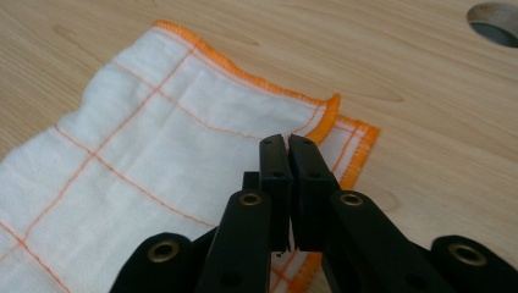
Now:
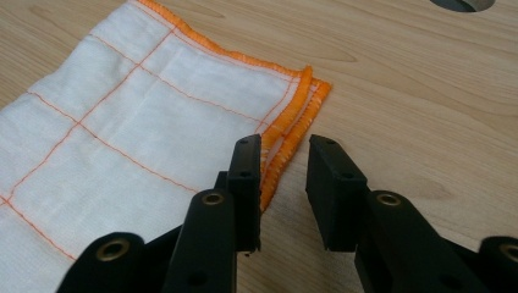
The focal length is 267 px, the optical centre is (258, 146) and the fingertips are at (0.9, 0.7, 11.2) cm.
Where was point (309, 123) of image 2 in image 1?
[358, 173]
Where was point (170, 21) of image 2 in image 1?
[189, 40]
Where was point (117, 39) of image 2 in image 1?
[135, 62]
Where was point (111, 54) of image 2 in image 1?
[128, 78]
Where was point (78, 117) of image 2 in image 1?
[93, 148]
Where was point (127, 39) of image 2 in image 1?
[145, 62]
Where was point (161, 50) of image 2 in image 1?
[180, 73]
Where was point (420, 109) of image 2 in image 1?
[476, 159]
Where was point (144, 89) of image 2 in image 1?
[163, 117]
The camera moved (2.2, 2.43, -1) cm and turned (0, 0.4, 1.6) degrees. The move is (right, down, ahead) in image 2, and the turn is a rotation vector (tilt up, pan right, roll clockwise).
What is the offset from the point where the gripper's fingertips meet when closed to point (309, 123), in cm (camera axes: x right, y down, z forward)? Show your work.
Match in image 1: (358, 173)
Lens distortion: small
Corrected for the turn = (358, 173) rotated by (0, -0.4, -1.6) degrees = (357, 170)
Shift in x = 357 − 309 = 48 px
Pixels from centre = 357 − 258 = 99 px
Depth = (focal length × move right − pixels from centre × move ahead) / shift = (267 × 2.2 − 99 × (-1)) / 48 = (587.4 − (-99)) / 48 = 686.4 / 48 = 14.3 cm
Right of the camera = (x − centre x) × depth / focal length = (309 − 258) × 14.3 / 267 = 2.7 cm
Down from the camera = (y − centre y) × depth / focal length = (123 − 146) × 14.3 / 267 = -1.2 cm
From the fingertips = (right, down, depth) − fingertips = (2.7, -1.2, 14.3) − (0.9, 0.7, 11.2) = (1.8, -1.9, 3.1) cm
Between the fingers? no
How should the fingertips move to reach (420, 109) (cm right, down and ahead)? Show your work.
Match in image 1: (476, 159)
Lens distortion: small
Corrected for the turn = (476, 159) rotated by (0, -0.4, -1.6) degrees = (473, 153)
Shift in x = 473 − 420 = 53 px
Pixels from centre = 473 − 258 = 215 px
Depth = (focal length × move right − pixels from centre × move ahead) / shift = (267 × 2.2 − 215 × (-1)) / 53 = (587.4 − (-215)) / 53 = 802.4 / 53 = 15.1 cm
Right of the camera = (x − centre x) × depth / focal length = (420 − 258) × 15.1 / 267 = 9.2 cm
Down from the camera = (y − centre y) × depth / focal length = (109 − 146) × 15.1 / 267 = -2.1 cm
From the fingertips = (right, down, depth) − fingertips = (9.2, -2.1, 15.1) − (0.9, 0.7, 11.2) = (8.3, -2.8, 3.9) cm
Between the fingers? no
